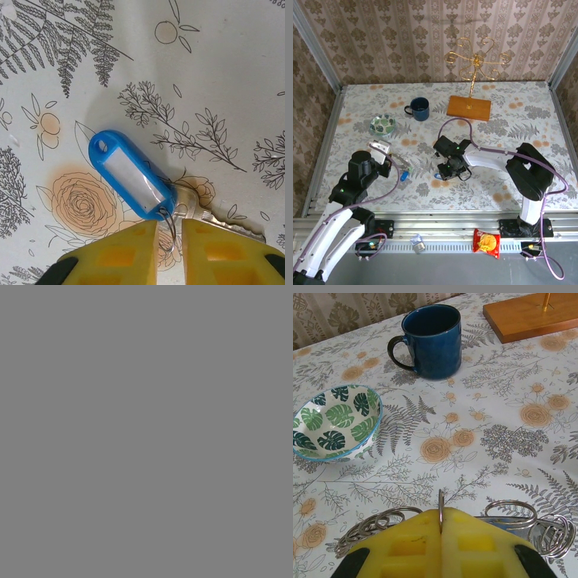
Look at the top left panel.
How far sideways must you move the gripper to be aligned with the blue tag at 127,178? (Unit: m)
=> 0.019 m left
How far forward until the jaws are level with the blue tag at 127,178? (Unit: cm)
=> around 1.8 cm
